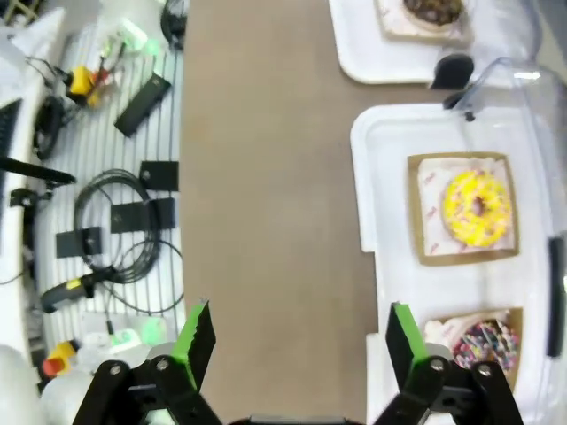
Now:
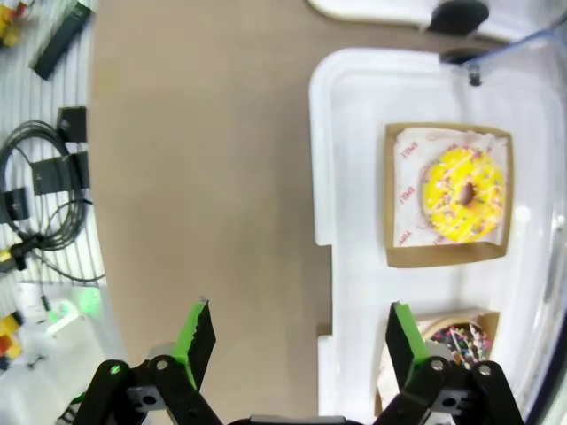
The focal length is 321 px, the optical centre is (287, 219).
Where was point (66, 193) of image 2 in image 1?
[142, 233]
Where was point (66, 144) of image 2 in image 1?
[147, 191]
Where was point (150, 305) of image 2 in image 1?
[220, 312]
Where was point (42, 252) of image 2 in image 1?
[112, 284]
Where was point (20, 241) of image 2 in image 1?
[91, 272]
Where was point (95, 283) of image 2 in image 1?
[160, 315]
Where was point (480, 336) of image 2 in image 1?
[508, 329]
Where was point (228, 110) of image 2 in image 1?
[291, 155]
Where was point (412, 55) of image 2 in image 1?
[423, 106]
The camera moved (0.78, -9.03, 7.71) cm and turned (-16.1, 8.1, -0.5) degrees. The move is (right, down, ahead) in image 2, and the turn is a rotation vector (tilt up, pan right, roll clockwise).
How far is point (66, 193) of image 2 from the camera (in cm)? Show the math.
Match in image 1: (142, 233)
Lens distortion: too large to triangulate
Depth ≈ 45.2 cm
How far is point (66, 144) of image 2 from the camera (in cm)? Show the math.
Match in image 1: (147, 191)
Lens distortion: too large to triangulate
Depth ≈ 43.5 cm
